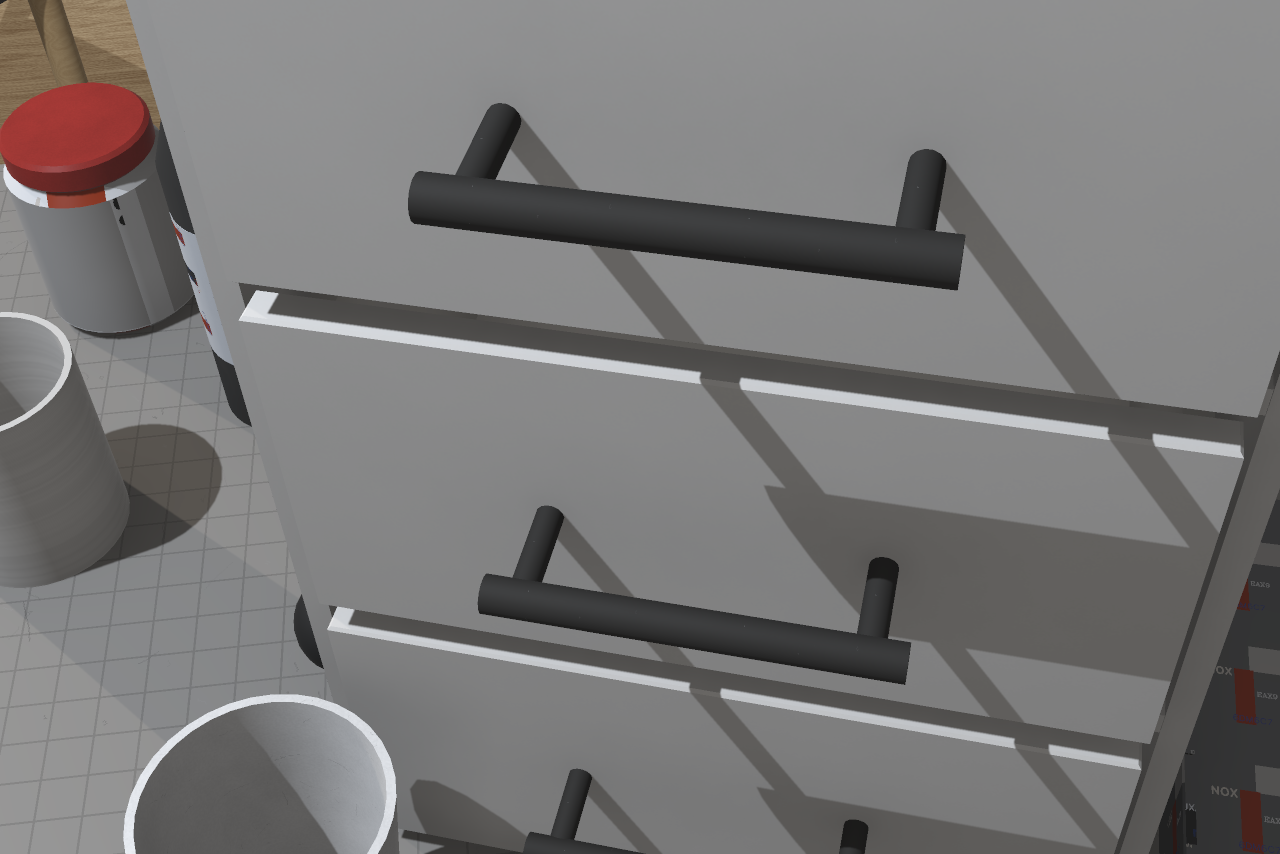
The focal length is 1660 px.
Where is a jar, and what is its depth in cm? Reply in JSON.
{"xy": [95, 206], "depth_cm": 75.9}
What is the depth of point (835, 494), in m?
0.426
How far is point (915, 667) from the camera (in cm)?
47.0
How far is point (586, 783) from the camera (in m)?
0.550
